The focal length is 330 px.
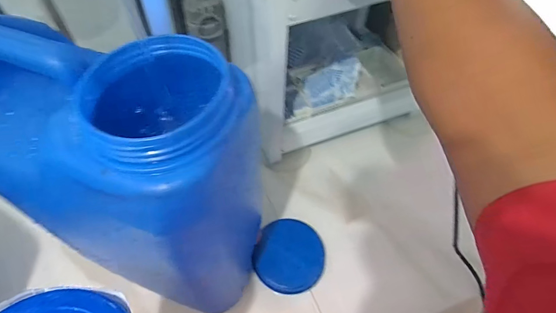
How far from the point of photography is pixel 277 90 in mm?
521

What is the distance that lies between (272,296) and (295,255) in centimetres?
7.6

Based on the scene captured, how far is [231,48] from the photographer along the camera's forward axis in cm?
69.3

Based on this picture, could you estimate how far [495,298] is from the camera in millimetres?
227

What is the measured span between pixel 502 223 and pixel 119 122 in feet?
0.958

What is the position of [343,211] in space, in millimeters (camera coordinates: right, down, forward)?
(121, 103, 644)

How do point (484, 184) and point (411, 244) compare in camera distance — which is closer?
point (484, 184)

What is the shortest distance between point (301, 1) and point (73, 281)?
0.560 metres

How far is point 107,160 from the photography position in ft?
0.715

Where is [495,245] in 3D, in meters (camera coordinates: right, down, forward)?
(0.138, 0.057, 0.230)

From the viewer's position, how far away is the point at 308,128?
81.6cm

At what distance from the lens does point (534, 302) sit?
20.7 centimetres

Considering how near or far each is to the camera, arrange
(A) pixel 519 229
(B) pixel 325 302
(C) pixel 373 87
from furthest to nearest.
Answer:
(C) pixel 373 87, (B) pixel 325 302, (A) pixel 519 229

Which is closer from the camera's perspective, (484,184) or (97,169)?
(97,169)

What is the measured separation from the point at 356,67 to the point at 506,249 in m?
0.513

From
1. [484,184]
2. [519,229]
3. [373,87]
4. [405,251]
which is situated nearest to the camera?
[519,229]

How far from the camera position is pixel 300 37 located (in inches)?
30.83

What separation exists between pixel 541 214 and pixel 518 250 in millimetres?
25

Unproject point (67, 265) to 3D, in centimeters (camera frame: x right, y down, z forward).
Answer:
(-36.2, 18.6, 53.2)

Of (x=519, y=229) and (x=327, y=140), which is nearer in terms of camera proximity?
(x=519, y=229)

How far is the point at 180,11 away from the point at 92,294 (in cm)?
53.0

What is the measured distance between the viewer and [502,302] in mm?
223

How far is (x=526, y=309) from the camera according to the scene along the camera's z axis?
21.1cm
